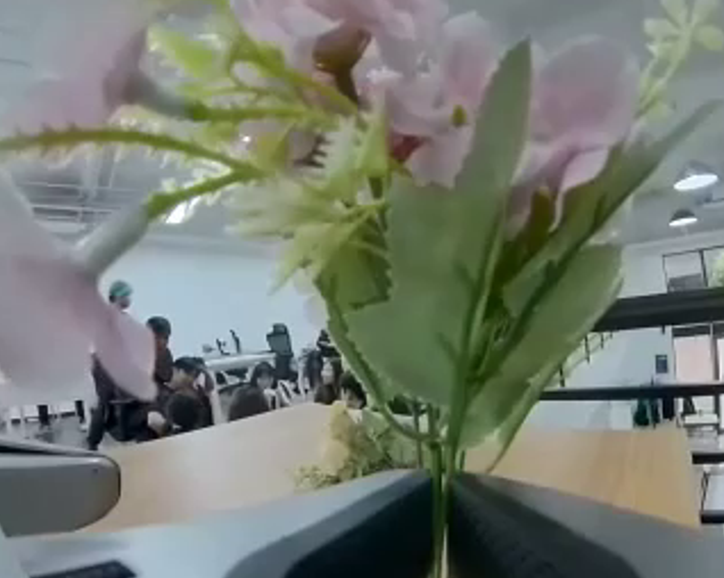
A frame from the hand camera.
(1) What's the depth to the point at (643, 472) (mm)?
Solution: Roughly 364mm from the viewpoint.
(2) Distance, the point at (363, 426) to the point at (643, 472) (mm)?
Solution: approx 464mm
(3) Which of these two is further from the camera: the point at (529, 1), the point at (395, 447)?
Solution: That would be the point at (529, 1).
